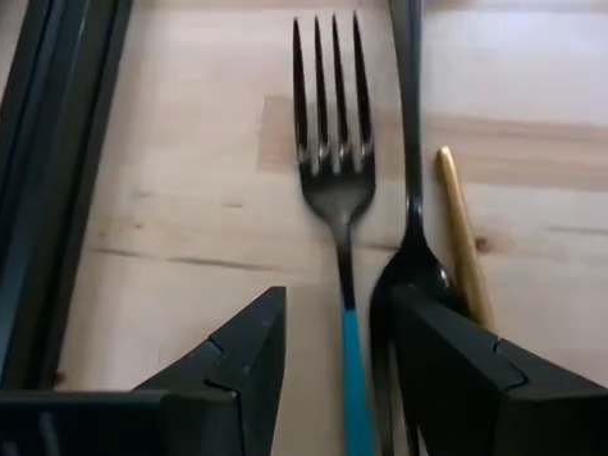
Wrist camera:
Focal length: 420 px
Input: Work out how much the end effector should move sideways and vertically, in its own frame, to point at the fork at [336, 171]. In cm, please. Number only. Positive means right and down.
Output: [-0.2, -3.2]
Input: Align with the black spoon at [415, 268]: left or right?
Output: right
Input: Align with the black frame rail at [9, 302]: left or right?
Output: left
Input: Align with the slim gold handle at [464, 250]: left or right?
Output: right
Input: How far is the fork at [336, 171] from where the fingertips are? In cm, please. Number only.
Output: 3.8
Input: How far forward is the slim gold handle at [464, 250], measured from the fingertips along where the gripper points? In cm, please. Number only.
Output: 0.6
